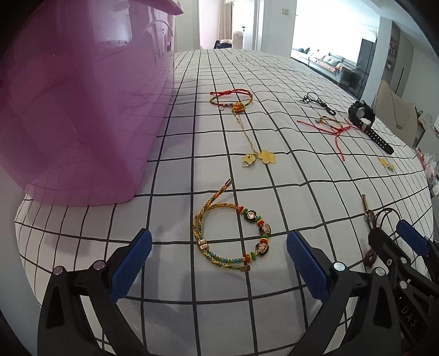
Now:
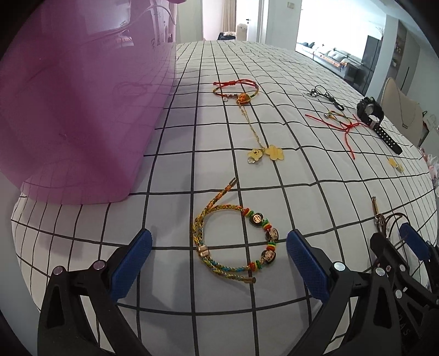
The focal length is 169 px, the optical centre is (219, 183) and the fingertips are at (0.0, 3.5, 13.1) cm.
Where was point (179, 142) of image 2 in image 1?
[179, 149]
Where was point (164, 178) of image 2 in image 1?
[166, 181]
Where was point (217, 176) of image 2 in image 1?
[215, 179]
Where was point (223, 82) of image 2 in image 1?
[219, 92]
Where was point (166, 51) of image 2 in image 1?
[165, 61]
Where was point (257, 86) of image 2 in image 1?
[251, 95]
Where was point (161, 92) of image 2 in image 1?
[161, 101]
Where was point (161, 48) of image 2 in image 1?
[162, 60]
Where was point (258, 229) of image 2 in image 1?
[252, 224]
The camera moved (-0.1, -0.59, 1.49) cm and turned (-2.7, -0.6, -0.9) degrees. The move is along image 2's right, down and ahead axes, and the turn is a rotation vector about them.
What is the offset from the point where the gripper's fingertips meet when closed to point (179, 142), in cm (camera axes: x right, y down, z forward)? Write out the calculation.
Same point in image 1: (179, 149)
Lens distortion: small
Corrected for the turn = (179, 149) rotated by (2.7, 0.6, 0.9) degrees = (181, 140)
Parallax in x = 181 - 179 = 2 px, too small to triangulate
Depth by eye ~ 17.1 cm
Right of the camera ~ -4.2 cm
Down from the camera ~ -4.3 cm
Offset = (right, down, depth) - fingertips = (-4.2, -4.3, 17.1) - (0.0, 3.5, 13.1) = (-4.2, -7.8, 4.0) cm
Between the fingers? no
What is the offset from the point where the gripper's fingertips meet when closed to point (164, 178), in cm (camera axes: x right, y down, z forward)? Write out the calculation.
Same point in image 1: (166, 181)
Lens distortion: small
Corrected for the turn = (166, 181) rotated by (2.7, 0.6, 0.9) degrees = (168, 172)
Parallax in y = 172 - 178 = -6 px, too small to triangulate
Depth by eye ~ 14.3 cm
Right of the camera ~ -4.8 cm
Down from the camera ~ -0.5 cm
Offset = (right, down, depth) - fingertips = (-4.8, -0.5, 14.3) - (0.0, 3.5, 13.1) = (-4.8, -4.0, 1.2) cm
Between the fingers? no
